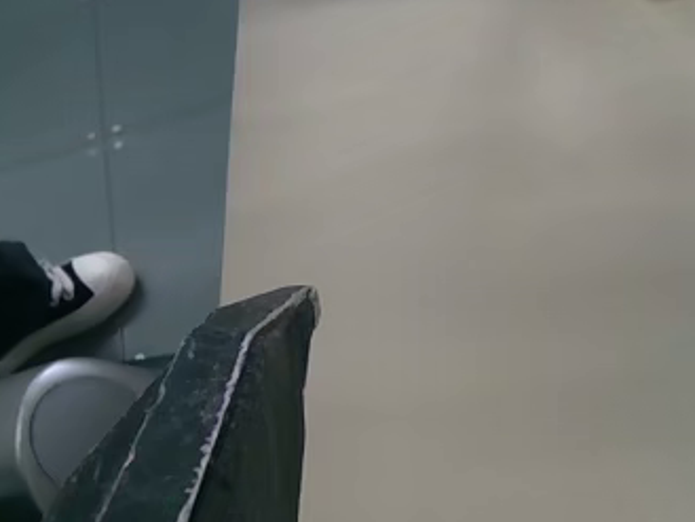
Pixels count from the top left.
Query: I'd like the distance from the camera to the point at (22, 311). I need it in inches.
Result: It's about 41.0 in away.
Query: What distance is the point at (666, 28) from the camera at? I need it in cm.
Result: Around 28.6 cm.
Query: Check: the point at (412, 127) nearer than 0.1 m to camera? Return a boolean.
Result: False
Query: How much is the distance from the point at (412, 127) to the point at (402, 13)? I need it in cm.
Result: Best guess: 6.2 cm.
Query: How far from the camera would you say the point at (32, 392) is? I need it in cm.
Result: Close to 38.0 cm.
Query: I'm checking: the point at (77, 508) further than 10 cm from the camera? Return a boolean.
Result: False
